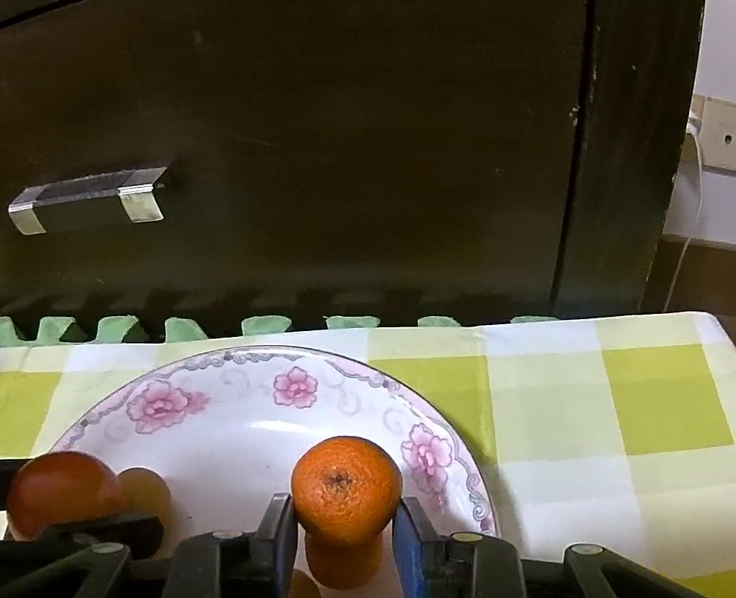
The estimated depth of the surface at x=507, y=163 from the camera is 23 centimeters.
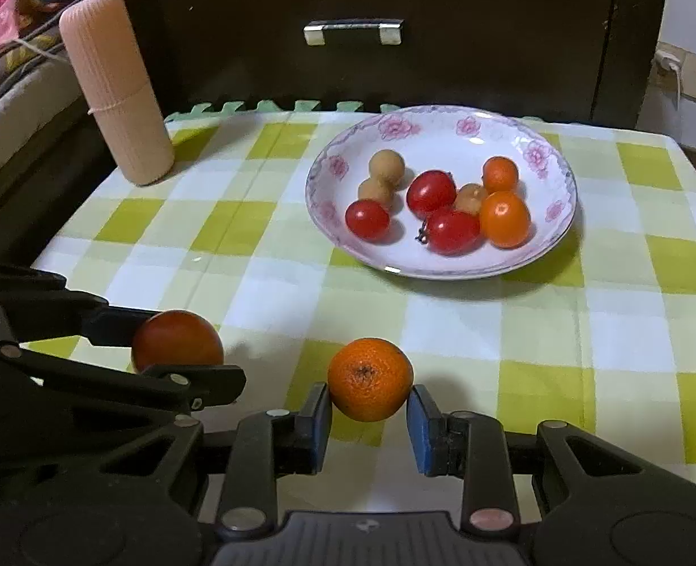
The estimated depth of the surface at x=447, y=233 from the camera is 25 centimeters.
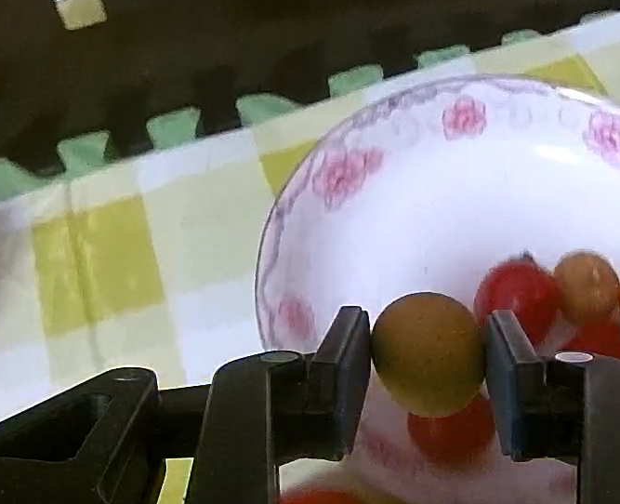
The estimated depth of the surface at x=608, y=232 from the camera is 26 centimeters.
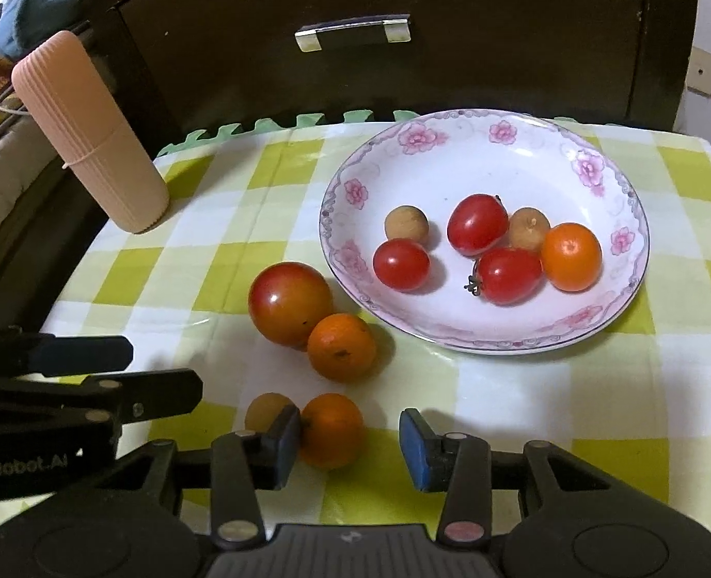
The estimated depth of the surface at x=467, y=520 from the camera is 6 centimeters.
